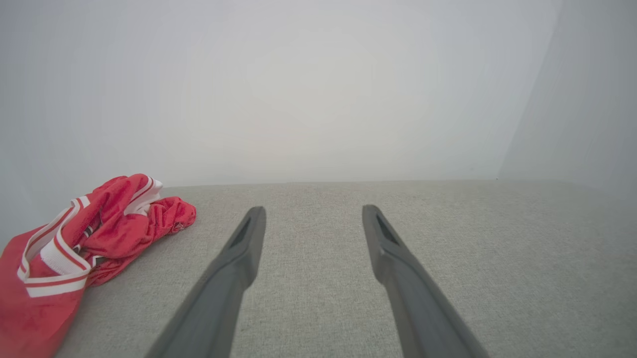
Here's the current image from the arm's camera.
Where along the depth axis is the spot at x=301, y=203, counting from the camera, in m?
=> 0.393 metres
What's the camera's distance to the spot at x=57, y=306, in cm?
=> 20.1 centimetres
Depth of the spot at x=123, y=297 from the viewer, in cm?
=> 24.7 centimetres
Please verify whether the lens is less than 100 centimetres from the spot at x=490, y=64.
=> Yes
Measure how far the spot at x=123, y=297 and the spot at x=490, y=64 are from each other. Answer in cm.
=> 83.4 centimetres
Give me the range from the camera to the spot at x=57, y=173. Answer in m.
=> 0.588 metres
